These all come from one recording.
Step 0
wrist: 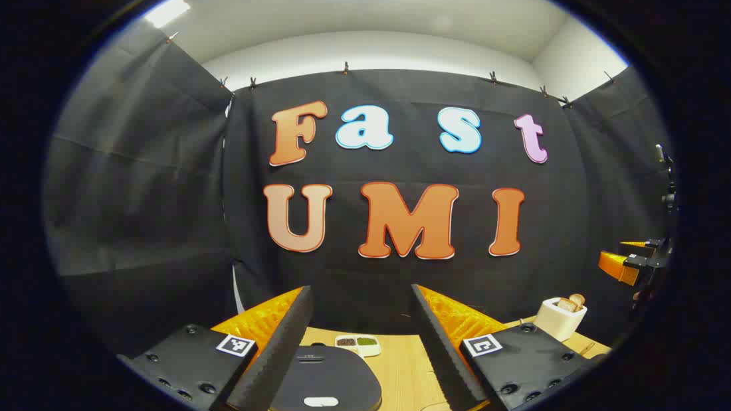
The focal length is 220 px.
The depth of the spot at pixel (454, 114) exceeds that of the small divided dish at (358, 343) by 143 mm.
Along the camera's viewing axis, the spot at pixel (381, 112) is 782 mm out.
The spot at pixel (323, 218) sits 779 mm from the camera.
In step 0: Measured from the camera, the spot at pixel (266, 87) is 869 mm away.
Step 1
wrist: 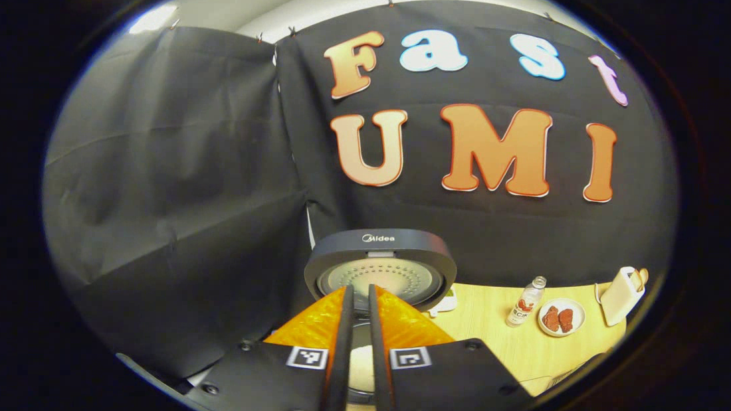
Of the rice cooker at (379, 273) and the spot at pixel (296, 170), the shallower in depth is the rice cooker at (379, 273).
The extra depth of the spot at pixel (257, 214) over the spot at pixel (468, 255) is 108 mm.
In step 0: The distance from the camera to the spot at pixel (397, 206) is 718 mm.
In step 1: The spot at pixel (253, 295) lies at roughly 763 mm from the camera.
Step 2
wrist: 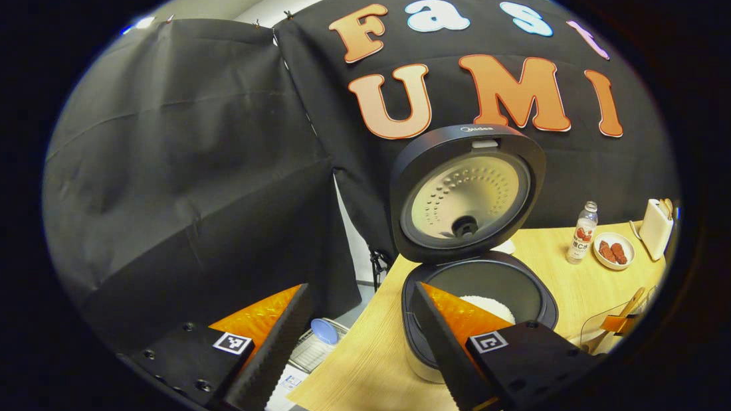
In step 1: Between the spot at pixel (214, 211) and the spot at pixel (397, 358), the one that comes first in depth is the spot at pixel (397, 358).
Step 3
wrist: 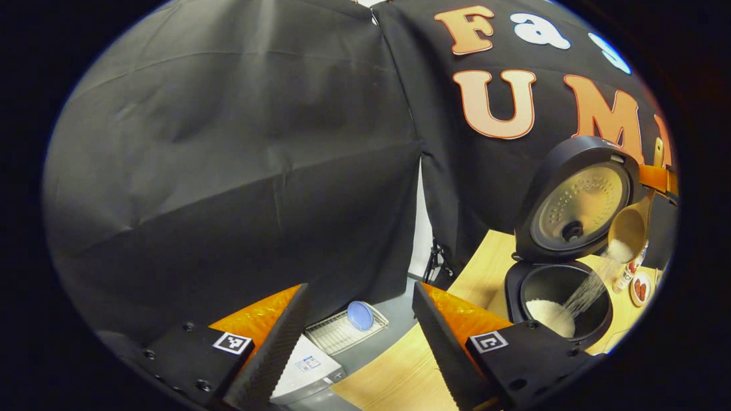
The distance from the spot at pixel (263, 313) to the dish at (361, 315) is 1216 mm.
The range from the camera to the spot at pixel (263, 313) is 93 mm.
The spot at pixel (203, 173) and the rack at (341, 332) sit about 1233 mm from each other.
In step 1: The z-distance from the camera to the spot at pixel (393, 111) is 643 mm.
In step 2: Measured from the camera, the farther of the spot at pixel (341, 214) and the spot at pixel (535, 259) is the spot at pixel (341, 214).
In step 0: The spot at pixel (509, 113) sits 655 mm from the camera.
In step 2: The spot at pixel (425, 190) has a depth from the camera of 252 mm.
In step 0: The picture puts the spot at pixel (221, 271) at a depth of 792 mm.
